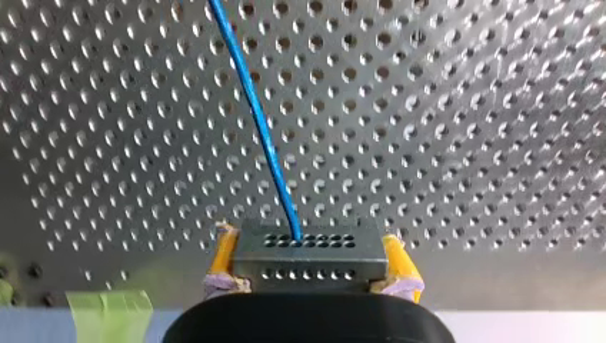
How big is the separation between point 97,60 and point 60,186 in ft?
0.33

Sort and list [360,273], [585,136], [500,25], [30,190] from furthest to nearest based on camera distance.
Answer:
[30,190] > [585,136] > [500,25] > [360,273]

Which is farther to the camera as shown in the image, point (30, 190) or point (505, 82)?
point (30, 190)

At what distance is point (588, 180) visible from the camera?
293 millimetres

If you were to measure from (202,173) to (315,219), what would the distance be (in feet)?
0.29

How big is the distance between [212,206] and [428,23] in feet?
0.62

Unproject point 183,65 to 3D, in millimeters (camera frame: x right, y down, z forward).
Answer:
(-75, -74, 268)

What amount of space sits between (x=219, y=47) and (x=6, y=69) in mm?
138

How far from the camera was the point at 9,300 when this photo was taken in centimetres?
36.3

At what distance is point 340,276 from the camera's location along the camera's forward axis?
12.7 centimetres

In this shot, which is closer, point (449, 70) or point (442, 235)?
point (449, 70)

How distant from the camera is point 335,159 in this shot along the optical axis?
0.961 feet

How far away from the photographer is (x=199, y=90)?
0.28 metres

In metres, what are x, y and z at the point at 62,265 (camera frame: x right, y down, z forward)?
(-0.194, 0.065, 0.346)

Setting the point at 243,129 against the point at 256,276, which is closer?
the point at 256,276

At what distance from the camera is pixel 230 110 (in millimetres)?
282

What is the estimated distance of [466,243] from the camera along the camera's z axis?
1.051 ft

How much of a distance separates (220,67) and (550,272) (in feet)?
0.93

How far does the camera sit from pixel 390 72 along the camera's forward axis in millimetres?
265

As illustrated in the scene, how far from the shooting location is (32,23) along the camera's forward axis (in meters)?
0.26

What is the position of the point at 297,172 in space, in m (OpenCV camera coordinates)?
(-0.005, -0.008, 0.299)

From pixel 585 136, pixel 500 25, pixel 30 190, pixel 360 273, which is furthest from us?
pixel 30 190

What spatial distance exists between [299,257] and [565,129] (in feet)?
0.77
